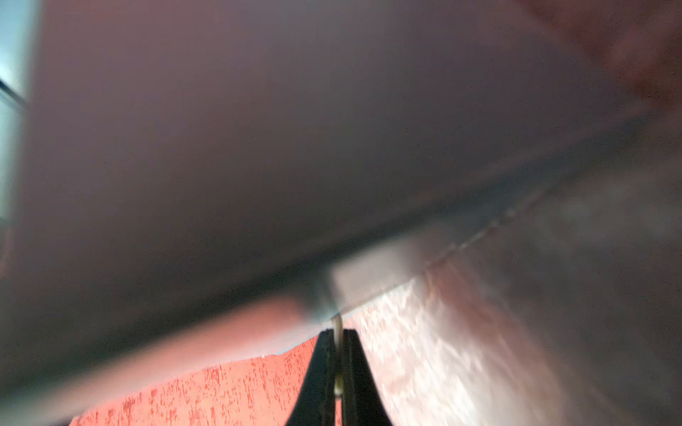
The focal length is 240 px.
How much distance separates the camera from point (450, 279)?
7.7 cm

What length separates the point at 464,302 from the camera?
0.242ft

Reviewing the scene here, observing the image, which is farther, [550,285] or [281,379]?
[281,379]

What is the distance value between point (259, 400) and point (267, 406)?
24 millimetres

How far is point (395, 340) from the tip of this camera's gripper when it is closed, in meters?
0.06

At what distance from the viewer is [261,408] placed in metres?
0.58

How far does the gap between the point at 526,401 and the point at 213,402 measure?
72.7 centimetres

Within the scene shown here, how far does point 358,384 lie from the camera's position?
6.6cm

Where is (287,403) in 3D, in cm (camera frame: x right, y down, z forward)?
(-11.9, 44.8, 58.5)

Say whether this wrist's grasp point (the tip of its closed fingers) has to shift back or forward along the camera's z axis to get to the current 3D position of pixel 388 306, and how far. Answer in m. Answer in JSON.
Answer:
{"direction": "forward", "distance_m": 0.040}

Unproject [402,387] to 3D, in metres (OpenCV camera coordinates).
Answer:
(0.043, 0.109, 0.155)

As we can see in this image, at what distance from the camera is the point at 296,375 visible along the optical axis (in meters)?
0.61

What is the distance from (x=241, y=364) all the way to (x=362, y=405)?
69.2 cm

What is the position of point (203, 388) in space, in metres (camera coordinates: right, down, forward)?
(-0.324, 0.411, 0.583)

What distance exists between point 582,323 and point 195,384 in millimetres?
769

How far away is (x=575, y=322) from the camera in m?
0.04

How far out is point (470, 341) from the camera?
7.6 cm

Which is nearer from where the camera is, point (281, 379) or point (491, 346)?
point (491, 346)

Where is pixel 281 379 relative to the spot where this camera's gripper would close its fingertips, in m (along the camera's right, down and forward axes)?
(-0.140, 0.355, 0.512)

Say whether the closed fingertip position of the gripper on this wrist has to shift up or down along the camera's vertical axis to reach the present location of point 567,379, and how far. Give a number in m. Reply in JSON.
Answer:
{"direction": "up", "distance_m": 0.017}

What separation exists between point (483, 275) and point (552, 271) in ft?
0.06

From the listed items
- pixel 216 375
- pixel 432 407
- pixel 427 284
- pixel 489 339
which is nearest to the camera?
pixel 489 339

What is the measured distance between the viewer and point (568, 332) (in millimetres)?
47

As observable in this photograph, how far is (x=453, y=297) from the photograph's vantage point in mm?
78

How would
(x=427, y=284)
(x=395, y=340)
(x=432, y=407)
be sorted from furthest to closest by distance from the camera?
(x=395, y=340) → (x=432, y=407) → (x=427, y=284)

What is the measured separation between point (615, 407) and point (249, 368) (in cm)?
72.1

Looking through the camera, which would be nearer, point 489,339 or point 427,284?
point 489,339
